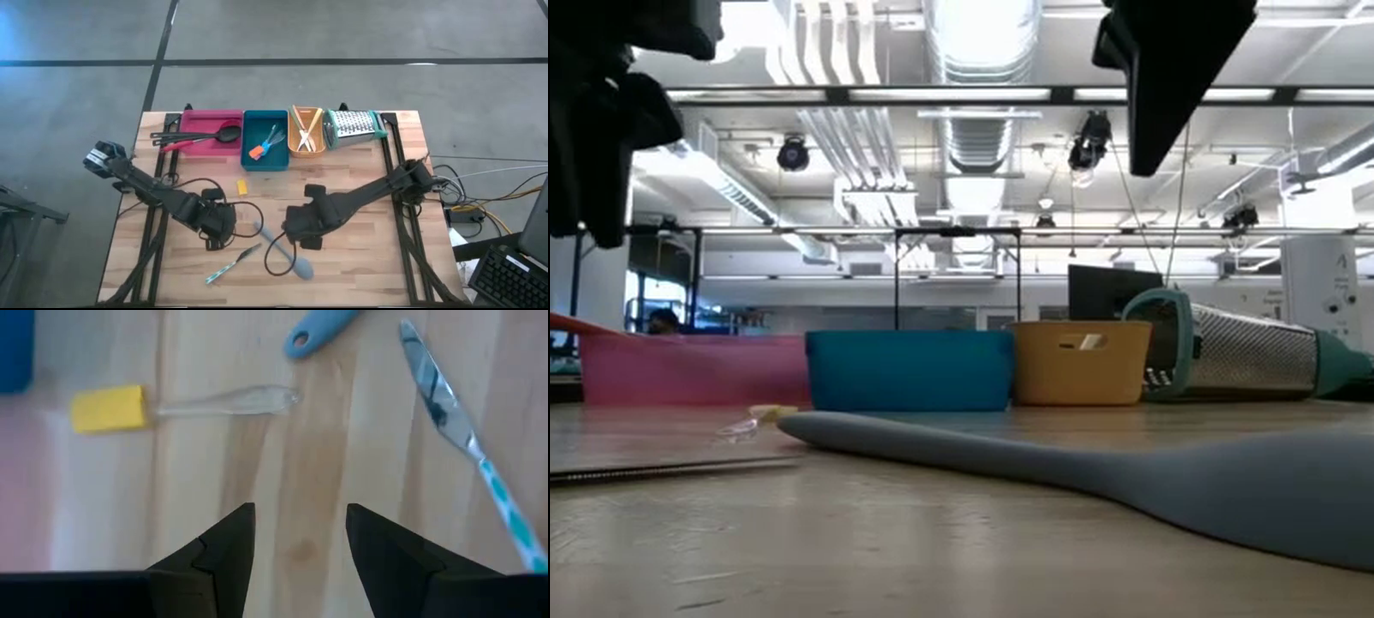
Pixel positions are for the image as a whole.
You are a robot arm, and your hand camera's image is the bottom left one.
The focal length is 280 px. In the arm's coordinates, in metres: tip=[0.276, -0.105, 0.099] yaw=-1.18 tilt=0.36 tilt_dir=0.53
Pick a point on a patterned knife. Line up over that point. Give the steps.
Patterned knife: at (467, 438)
Where the gripper would land: (297, 492)
Offset right in the picture ≈ 0.117 m
Offset up in the picture ≈ 0.038 m
Picture right, in the arm's axes = (cos(yaw), sin(yaw)) = (cos(-1.18), sin(-1.18)) = (0.381, -0.925)
Picture up, in the arm's axes = (-sin(yaw), cos(yaw)) = (0.925, 0.381)
Move = offset right × picture right + offset up × picture up = 0.117 × (0.381, -0.925) + 0.038 × (0.925, 0.381) = (0.080, -0.094) m
Target = tip + move = (0.276, -0.105) + (0.080, -0.094) = (0.356, -0.199) m
Distance to move = √(0.080² + (-0.094)²) = 0.123 m
Lined up to begin with (within 0.02 m)? 0.123 ≥ 0.02, so no
